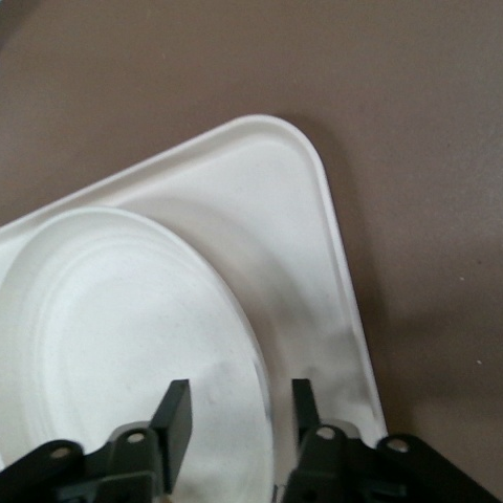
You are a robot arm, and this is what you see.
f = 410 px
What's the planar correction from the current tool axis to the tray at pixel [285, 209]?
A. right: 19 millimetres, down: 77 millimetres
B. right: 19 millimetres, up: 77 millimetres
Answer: B. right: 19 millimetres, up: 77 millimetres
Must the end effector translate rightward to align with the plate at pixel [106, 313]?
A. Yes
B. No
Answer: B. No
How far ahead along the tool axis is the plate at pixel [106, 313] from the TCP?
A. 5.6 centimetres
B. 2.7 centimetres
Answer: A. 5.6 centimetres
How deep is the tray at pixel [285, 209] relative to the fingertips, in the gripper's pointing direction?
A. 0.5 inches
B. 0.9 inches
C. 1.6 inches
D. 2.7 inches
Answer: B. 0.9 inches
